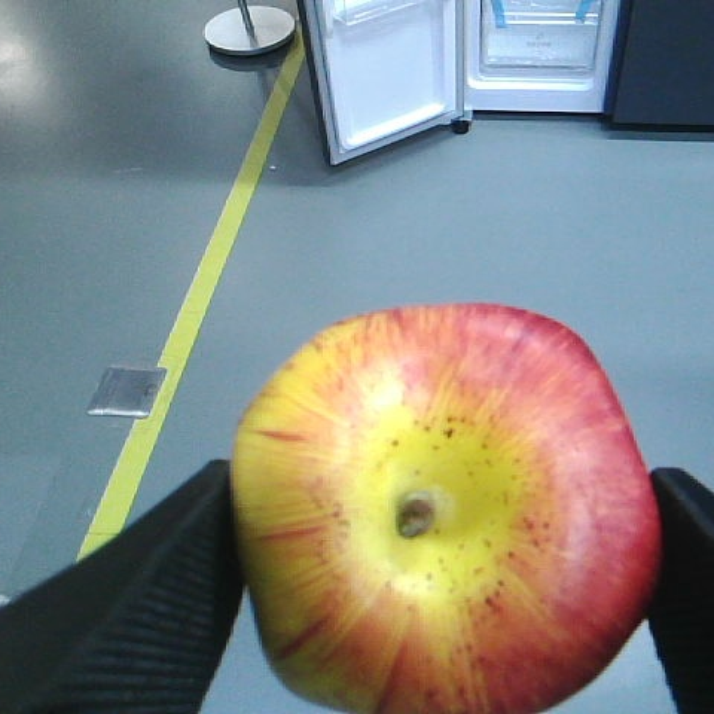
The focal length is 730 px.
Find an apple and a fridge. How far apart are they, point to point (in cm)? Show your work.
Apple: at (446, 506), depth ~ 10.4 cm
Fridge: at (400, 67), depth ~ 171.2 cm
Difference in the image plane ~ 65.7 cm
Depth difference = 171.2 - 10.4 = 160.8 cm
Straight-line distance = sqrt(difference in the image plane**2 + depth difference**2) = sqrt(65.7**2 + 160.8**2) = 173.7 cm
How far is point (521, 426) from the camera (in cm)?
10.4
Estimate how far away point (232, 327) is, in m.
1.511
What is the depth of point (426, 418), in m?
0.105
